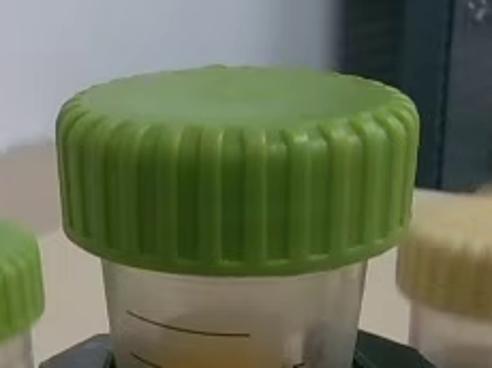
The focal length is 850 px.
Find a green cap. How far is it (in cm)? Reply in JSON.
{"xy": [217, 170], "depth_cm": 6.7}
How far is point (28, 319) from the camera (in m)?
0.13
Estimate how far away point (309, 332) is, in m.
0.08
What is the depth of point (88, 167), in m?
0.07
